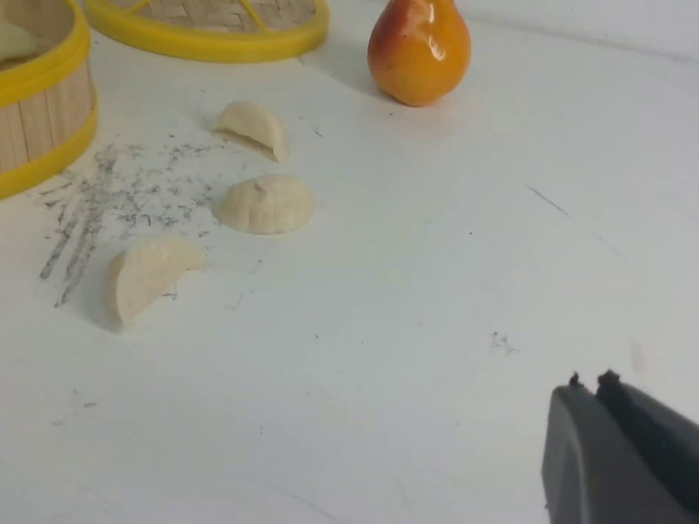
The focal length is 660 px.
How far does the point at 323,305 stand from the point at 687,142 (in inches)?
14.65

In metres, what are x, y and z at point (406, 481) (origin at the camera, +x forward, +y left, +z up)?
(0.253, -0.022, -0.084)

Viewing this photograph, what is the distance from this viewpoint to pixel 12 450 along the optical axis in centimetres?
23.8

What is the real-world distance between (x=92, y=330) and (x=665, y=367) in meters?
0.271

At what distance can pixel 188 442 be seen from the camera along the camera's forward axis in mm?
252

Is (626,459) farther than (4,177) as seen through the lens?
No

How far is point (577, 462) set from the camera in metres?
0.086

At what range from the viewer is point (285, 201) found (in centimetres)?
36.4

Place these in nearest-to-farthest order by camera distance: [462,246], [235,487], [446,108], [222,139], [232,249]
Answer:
1. [235,487]
2. [232,249]
3. [462,246]
4. [222,139]
5. [446,108]

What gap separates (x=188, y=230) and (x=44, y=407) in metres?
0.132

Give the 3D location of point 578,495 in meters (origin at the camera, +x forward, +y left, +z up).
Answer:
(0.081, -0.028, -0.028)

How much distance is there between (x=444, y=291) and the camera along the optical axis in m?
0.348

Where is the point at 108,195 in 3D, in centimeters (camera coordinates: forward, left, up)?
(37.4, 13.7, 3.8)

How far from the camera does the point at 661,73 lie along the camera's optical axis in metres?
0.667

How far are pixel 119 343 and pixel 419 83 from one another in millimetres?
311

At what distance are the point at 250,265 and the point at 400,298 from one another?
0.261 ft

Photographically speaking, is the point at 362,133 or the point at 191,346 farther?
the point at 362,133

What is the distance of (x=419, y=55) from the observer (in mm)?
484

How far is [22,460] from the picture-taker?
235mm

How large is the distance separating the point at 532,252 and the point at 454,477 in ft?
0.563

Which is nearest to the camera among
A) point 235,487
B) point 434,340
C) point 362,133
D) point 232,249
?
point 235,487

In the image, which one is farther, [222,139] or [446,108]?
[446,108]

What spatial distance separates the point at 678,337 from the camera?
34.7 cm
